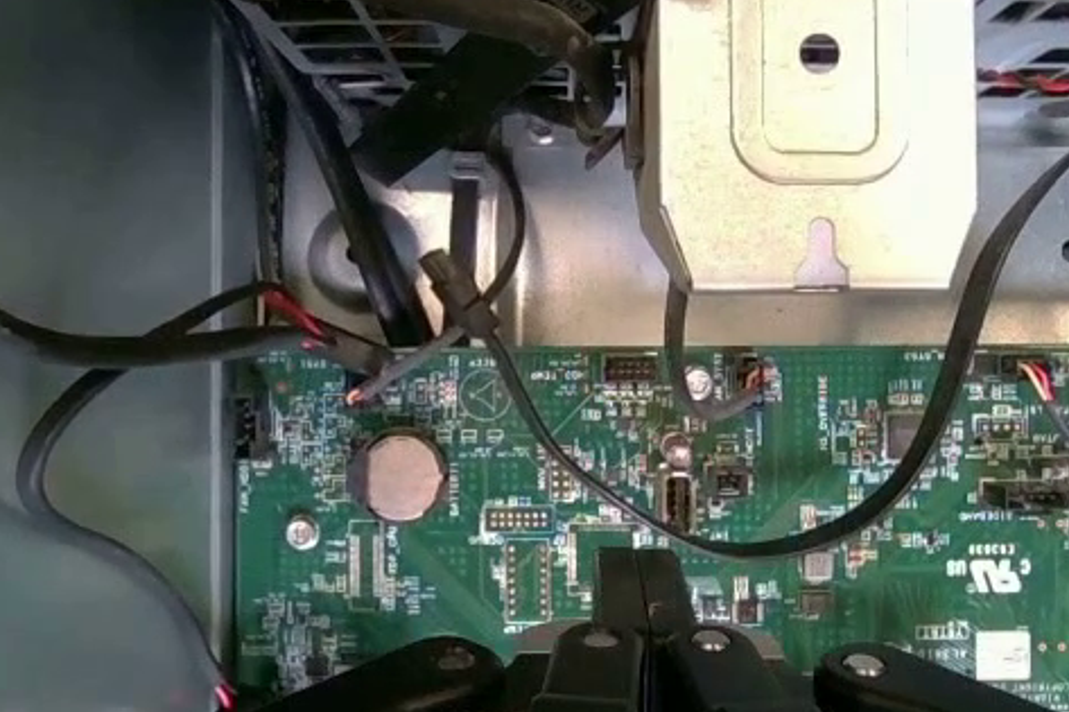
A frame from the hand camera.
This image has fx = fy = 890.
| the metal bracket or the coin battery in front | metal bracket |
| required jaw opening for the coin battery (centimetres) | 2.3 |
